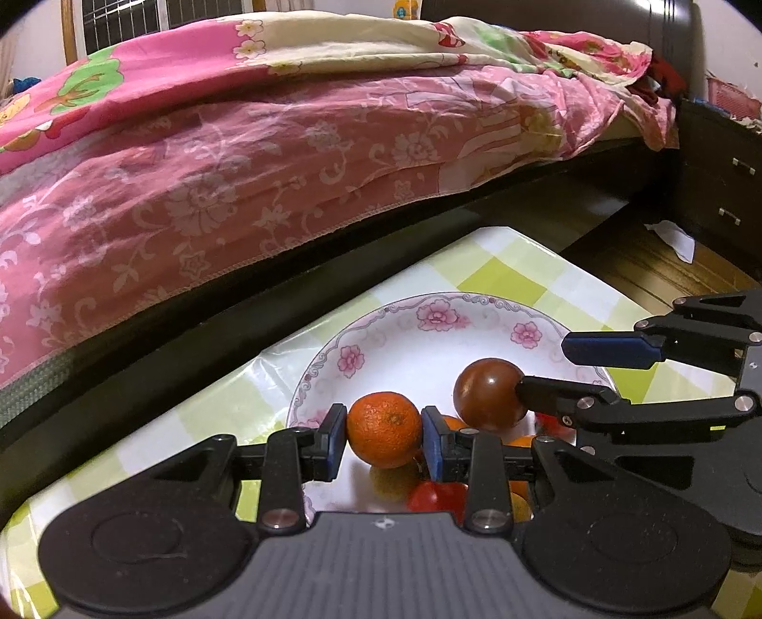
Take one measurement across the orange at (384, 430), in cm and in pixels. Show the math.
Actual size ≈ 3.2 cm
Opposite edges: (384, 392), (384, 468)
Apparent size = 468 - 392 = 76 px
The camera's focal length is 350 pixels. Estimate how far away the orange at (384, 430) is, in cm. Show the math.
Distance from the camera = focal length × actual size / apparent size = 350 × 3.2 / 76 = 14.7 cm
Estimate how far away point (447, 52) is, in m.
0.289
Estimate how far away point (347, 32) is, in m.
0.233
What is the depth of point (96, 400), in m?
0.172
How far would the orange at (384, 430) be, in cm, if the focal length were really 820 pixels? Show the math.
Distance from the camera = focal length × actual size / apparent size = 820 × 3.2 / 76 = 34.5 cm
